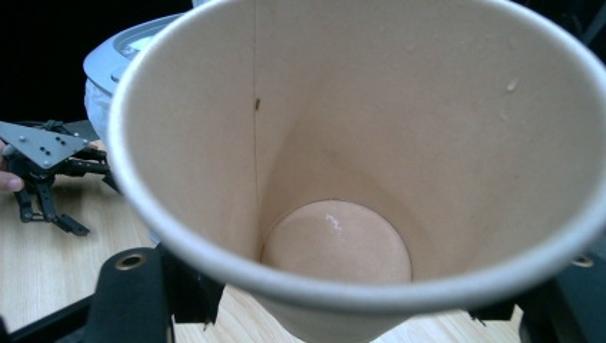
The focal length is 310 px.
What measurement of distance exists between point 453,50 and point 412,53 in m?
0.01

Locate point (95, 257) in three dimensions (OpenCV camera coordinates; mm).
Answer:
(-273, 114, 407)

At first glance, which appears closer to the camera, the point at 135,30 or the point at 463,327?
the point at 135,30

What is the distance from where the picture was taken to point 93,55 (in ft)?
0.95

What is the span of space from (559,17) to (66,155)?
1643 mm

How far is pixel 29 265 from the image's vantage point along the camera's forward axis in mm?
393

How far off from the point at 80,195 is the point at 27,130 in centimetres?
13.8

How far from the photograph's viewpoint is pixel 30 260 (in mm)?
396

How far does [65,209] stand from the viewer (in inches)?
18.00

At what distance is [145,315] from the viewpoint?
0.05 m

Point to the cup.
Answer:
(336, 242)

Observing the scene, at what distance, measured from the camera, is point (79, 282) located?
1.253 ft

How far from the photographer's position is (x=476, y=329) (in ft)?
1.21

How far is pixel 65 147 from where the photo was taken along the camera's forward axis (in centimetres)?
40.5

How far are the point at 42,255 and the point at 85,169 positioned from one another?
0.12m

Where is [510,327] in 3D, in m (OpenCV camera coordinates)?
(0.250, 0.188, 0.370)

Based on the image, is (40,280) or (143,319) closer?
(143,319)

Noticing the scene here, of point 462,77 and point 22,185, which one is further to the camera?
point 22,185
